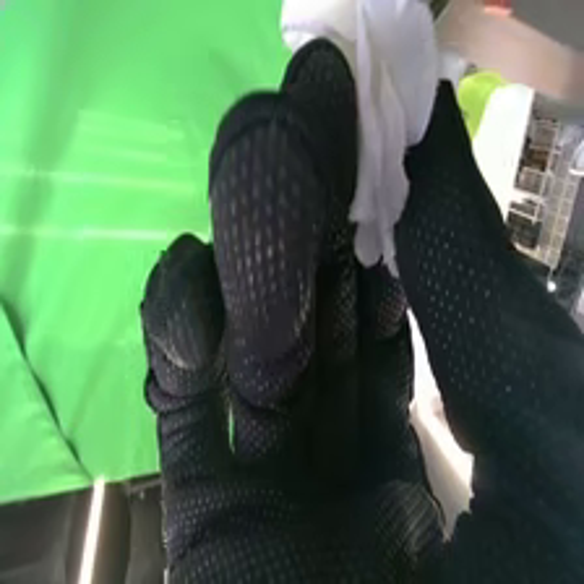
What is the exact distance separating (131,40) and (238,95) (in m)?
0.36

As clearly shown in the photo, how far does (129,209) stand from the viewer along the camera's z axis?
103.7cm

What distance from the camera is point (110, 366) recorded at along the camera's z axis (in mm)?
1100

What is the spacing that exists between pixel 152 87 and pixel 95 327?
52.5cm

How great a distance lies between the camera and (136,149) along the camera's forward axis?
101.3 cm

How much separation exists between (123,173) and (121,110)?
11.6 cm

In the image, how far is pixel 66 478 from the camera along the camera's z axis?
1.08 meters

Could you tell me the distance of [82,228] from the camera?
38.96 inches

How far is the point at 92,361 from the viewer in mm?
1071

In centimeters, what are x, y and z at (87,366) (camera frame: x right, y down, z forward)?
(-75.8, 15.7, 106.6)

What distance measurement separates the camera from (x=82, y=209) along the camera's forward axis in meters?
0.98

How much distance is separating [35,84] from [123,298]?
442 mm

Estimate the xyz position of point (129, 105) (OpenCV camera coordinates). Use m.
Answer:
(-0.556, -0.348, 0.980)

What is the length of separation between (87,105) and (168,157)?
25.0cm

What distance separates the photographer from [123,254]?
1.05 metres

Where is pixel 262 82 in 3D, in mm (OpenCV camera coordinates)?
(-125, -444, 1115)

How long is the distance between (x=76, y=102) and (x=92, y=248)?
0.881ft

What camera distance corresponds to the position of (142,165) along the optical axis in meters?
1.03
